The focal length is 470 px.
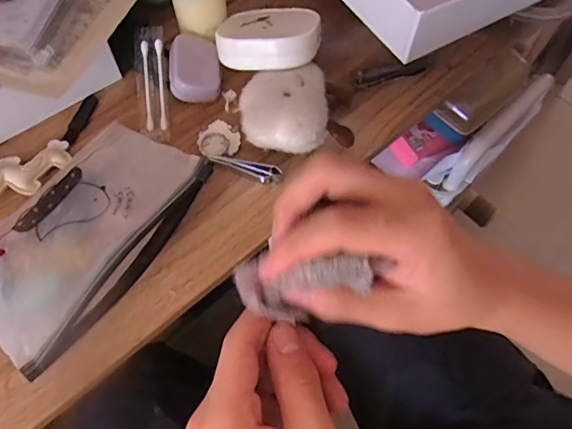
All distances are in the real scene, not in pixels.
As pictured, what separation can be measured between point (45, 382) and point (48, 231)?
0.093m

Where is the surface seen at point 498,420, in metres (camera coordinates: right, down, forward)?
(0.197, 0.191, 0.436)

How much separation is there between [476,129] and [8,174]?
17.09 inches

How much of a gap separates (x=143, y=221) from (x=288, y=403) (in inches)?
6.09

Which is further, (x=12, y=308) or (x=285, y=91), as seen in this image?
(x=285, y=91)

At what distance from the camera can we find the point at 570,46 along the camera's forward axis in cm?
117.8

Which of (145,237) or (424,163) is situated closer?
(145,237)

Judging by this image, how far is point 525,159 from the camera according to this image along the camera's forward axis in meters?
1.433

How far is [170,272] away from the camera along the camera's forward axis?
1.056 ft

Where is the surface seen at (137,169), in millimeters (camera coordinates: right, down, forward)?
(-101, -31, 320)

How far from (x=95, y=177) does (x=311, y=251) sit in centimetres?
18.1

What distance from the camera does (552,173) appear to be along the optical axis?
1.444m

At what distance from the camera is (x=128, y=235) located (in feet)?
0.984

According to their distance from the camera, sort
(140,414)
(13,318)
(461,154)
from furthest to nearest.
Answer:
(461,154)
(140,414)
(13,318)

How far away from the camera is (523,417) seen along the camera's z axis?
1.422 feet

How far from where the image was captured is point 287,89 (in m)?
0.340

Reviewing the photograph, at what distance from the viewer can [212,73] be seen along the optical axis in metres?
0.374

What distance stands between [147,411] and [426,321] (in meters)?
0.319

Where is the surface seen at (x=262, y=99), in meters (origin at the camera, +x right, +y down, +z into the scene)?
(-0.017, -0.082, 0.338)

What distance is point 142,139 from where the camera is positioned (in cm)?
33.7

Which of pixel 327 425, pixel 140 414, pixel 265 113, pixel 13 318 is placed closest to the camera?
pixel 327 425

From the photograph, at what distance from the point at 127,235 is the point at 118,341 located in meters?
0.068

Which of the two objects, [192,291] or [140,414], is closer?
[192,291]
